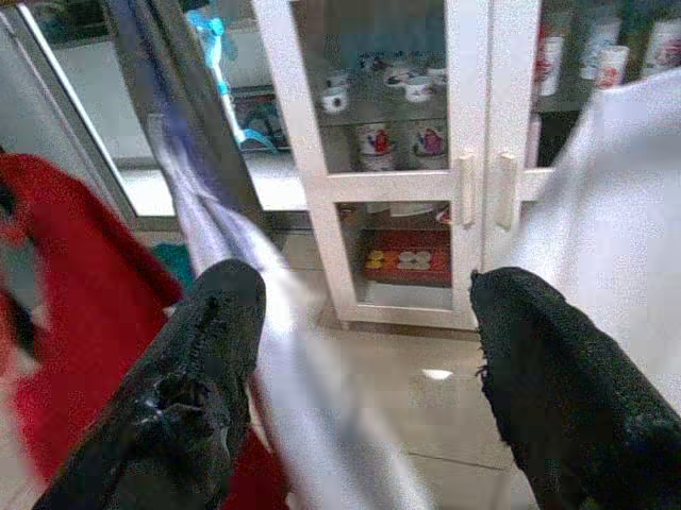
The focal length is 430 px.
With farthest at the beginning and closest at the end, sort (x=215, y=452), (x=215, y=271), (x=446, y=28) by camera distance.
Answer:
(x=446, y=28), (x=215, y=271), (x=215, y=452)

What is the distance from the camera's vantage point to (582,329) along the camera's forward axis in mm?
70

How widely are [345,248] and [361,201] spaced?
137 mm

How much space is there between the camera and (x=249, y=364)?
0.086m

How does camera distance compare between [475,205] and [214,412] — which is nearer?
[214,412]

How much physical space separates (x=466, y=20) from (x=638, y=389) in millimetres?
662

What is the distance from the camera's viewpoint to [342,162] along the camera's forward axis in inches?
34.18

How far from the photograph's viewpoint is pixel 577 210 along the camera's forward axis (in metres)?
0.253

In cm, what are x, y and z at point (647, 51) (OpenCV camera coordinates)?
(47.2, -30.7, 66.2)

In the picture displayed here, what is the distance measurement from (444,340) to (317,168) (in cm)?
53.3

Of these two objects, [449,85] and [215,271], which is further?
[449,85]

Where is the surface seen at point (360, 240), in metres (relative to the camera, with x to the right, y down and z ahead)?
(0.046, -0.023, 1.029)

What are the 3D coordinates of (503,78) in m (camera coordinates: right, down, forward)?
(0.242, -0.256, 0.638)

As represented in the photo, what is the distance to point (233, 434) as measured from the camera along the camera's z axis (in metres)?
0.071

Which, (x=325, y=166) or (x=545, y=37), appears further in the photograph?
(x=325, y=166)

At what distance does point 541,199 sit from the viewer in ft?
0.897

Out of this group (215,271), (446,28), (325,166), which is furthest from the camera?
(325,166)

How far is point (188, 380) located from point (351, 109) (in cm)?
81.8

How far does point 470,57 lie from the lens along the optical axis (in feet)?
2.089

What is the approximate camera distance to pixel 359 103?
2.750ft

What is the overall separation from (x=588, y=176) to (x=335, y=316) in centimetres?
98.5

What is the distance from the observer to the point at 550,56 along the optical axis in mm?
658

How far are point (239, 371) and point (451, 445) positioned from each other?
0.904 metres
